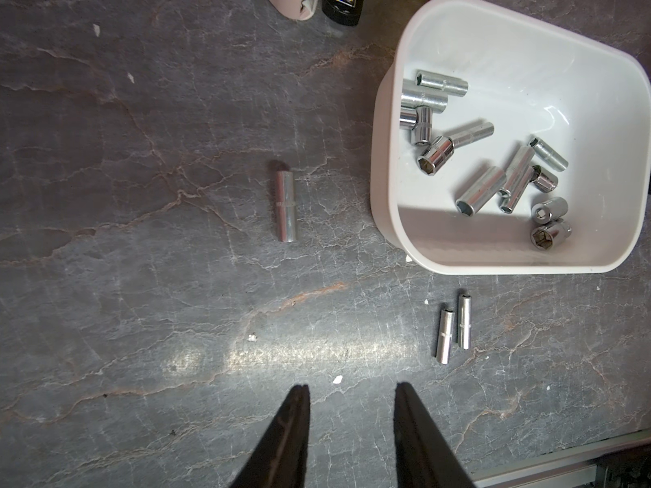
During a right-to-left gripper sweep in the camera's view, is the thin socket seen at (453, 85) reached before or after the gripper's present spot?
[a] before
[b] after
a
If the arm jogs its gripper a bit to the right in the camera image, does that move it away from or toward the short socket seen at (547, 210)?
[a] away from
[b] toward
b
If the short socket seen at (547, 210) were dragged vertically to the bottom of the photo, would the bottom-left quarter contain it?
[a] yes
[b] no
b
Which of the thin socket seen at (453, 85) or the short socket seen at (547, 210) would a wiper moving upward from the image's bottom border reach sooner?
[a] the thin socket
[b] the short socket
b
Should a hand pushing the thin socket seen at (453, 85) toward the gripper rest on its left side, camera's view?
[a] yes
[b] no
b
